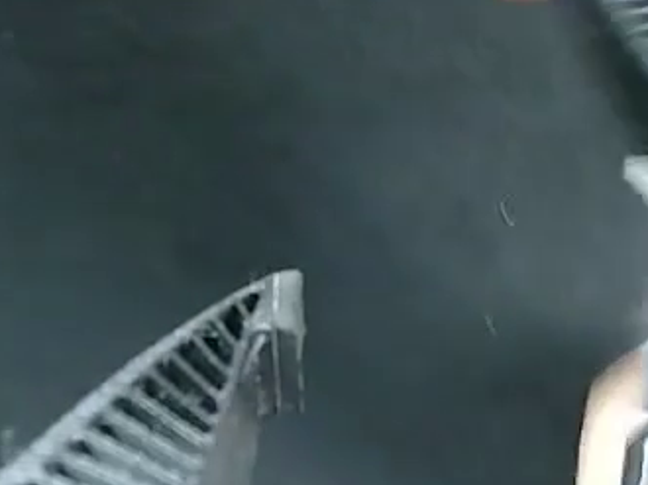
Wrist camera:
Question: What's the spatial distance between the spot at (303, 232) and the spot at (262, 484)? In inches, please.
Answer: About 3.4 in.

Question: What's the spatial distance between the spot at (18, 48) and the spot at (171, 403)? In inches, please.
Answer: About 9.7 in.

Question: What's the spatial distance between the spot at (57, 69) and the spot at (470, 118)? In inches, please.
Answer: About 6.0 in.

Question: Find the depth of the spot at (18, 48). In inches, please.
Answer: About 12.4 in.

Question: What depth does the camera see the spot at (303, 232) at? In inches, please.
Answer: About 12.7 in.

